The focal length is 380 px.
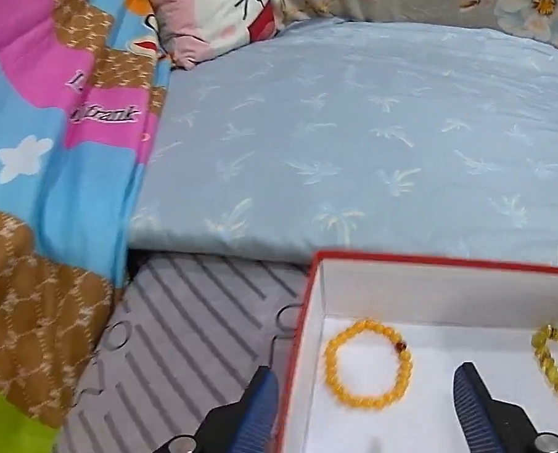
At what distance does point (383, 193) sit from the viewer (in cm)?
32.0

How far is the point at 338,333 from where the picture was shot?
9.98 inches

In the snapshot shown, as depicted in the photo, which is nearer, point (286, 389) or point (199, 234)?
point (286, 389)

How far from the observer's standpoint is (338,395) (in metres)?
0.216

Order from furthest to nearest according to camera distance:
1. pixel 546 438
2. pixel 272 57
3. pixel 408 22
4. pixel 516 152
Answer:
pixel 408 22 > pixel 272 57 > pixel 516 152 > pixel 546 438

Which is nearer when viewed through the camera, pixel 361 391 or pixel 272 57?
pixel 361 391

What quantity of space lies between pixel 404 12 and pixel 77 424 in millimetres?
1029

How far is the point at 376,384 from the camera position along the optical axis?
8.65 inches

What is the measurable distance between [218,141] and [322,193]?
0.513 ft

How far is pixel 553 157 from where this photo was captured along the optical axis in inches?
14.20

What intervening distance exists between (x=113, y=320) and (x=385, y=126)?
34.8 cm

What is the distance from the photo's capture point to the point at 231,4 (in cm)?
69.8

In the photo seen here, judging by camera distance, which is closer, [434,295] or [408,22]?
[434,295]

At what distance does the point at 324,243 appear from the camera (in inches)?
11.04

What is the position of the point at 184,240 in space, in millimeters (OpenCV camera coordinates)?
(-80, 10, 313)

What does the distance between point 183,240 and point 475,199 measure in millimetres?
256

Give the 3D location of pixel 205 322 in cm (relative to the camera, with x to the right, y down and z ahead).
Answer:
(-5.7, 7.0, 27.6)

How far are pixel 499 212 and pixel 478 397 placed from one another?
0.835ft

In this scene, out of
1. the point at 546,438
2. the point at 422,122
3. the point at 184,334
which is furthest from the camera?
the point at 422,122

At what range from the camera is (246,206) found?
319 mm

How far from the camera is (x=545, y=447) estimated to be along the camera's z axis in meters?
0.055

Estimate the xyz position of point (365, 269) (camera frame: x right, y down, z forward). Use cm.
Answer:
(5.4, 2.6, 23.1)

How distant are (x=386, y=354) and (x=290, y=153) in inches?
8.83
